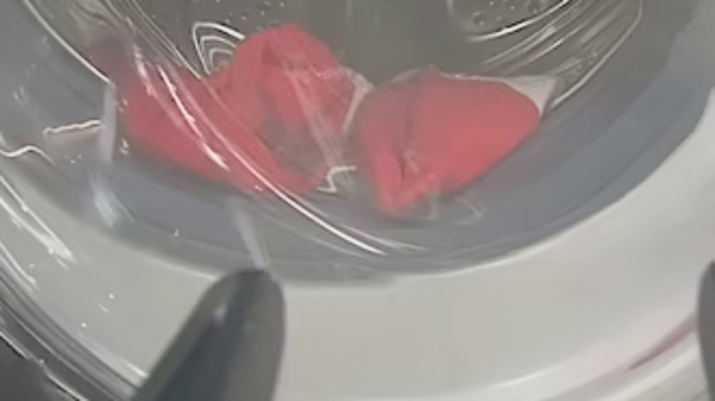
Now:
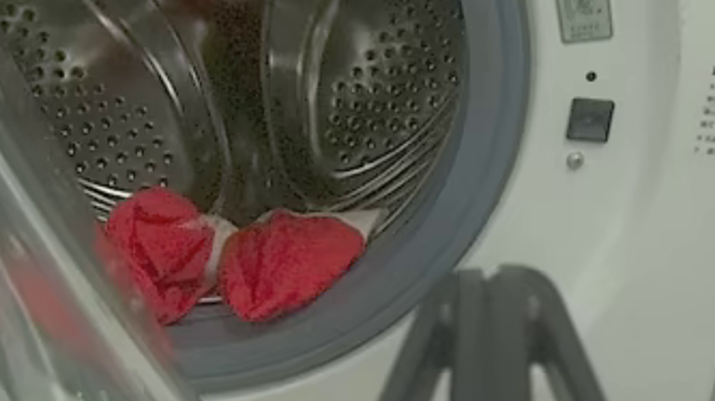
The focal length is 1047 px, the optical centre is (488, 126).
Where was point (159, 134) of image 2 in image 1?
out of view
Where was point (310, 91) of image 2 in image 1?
out of view
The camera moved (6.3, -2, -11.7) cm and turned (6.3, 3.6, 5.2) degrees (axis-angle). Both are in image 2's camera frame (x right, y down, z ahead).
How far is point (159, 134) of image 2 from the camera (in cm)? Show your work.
Match in image 1: out of view, so can't triangulate
Depth ≈ 82.9 cm
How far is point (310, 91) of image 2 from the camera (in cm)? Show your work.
Match in image 1: out of view, so can't triangulate
Depth ≈ 81.8 cm
